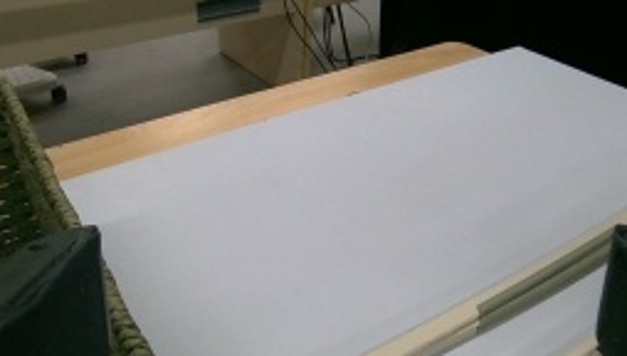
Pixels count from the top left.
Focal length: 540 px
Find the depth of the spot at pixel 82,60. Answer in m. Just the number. 2.119
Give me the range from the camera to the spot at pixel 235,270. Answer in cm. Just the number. 35.2
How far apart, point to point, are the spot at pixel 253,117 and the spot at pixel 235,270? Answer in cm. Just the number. 25.3
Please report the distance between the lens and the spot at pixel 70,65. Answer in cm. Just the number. 210.3
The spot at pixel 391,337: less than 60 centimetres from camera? Yes
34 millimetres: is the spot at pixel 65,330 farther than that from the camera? Yes
